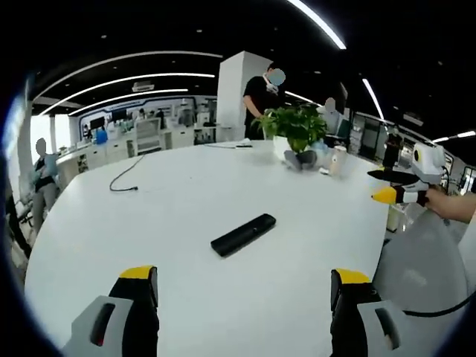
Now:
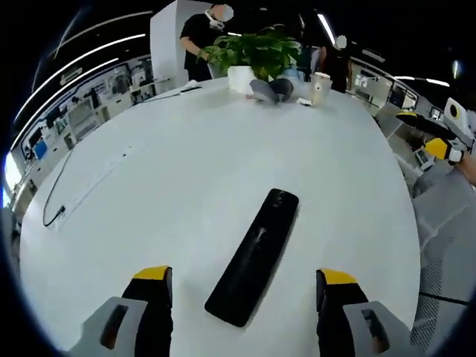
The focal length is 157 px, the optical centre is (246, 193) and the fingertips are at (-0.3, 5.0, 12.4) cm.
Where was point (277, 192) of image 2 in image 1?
[265, 215]
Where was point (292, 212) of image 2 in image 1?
[268, 225]
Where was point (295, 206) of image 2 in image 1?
[272, 223]
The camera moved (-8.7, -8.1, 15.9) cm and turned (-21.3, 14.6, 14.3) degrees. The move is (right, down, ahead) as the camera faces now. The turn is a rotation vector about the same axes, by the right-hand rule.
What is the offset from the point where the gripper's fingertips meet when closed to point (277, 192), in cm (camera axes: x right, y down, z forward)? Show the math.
Same point in image 1: (265, 215)
Lens distortion: small
Corrected for the turn = (265, 215) rotated by (21.3, -14.6, -14.3) degrees = (222, 156)
Shift in x = 222 − 277 = -55 px
Pixels from centre = 222 − 246 = -24 px
Depth = (focal length × move right − pixels from centre × move ahead) ÷ shift = (157 × (-8.7) − (-24) × 15.9) ÷ (-55) = (-1365.9 − (-381.6)) ÷ (-55) = -984.3 ÷ (-55) = 17.9 cm
Right of the camera = (x − centre x) × depth ÷ focal length = (277 − 246) × 17.9 ÷ 157 = 3.5 cm
Down from the camera = (y − centre y) × depth ÷ focal length = (192 − 193) × 17.9 ÷ 157 = -0.1 cm
From the fingertips = (right, down, depth) − fingertips = (3.5, -0.1, 17.9) − (-0.3, 5.0, 12.4) = (3.8, -5.1, 5.5) cm
Between the fingers? no
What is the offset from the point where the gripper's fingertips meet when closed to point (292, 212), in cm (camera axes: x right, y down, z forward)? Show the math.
Same point in image 1: (268, 225)
Lens distortion: small
Corrected for the turn = (268, 225) rotated by (21.3, -14.6, -14.3) degrees = (228, 165)
Shift in x = 228 − 292 = -64 px
Pixels from centre = 228 − 246 = -18 px
Depth = (focal length × move right − pixels from centre × move ahead) ÷ shift = (157 × (-8.7) − (-18) × 15.9) ÷ (-64) = (-1365.9 − (-286.2)) ÷ (-64) = -1079.7 ÷ (-64) = 16.9 cm
Right of the camera ≈ 5.1 cm
Down from the camera ≈ 2.1 cm
From the fingertips = (right, down, depth) − fingertips = (5.1, 2.1, 16.9) − (-0.3, 5.0, 12.4) = (5.4, -2.9, 4.5) cm
Between the fingers? no
